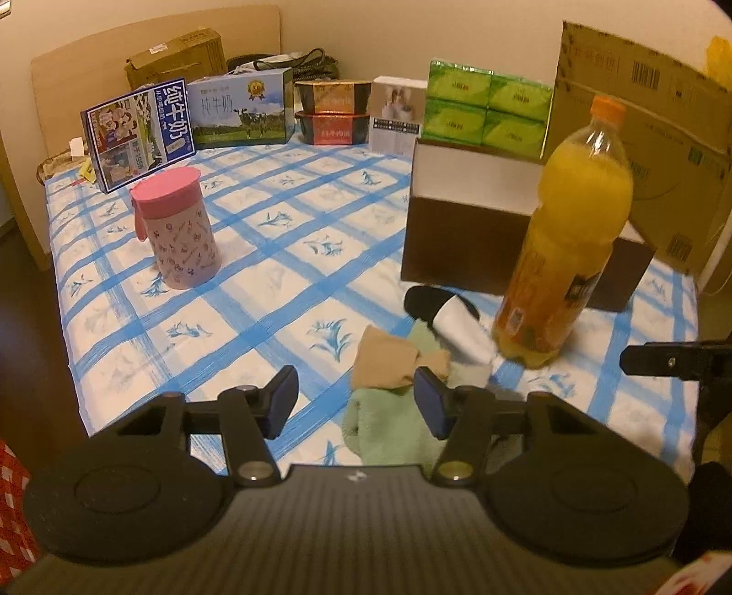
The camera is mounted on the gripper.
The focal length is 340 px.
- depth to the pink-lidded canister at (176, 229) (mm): 357
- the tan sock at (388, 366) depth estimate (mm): 282
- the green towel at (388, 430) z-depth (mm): 238
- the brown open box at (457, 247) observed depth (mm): 378
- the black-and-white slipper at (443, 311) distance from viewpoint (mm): 350
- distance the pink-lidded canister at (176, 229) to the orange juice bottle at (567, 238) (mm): 403
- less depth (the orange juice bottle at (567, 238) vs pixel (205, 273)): orange juice bottle at (567, 238)
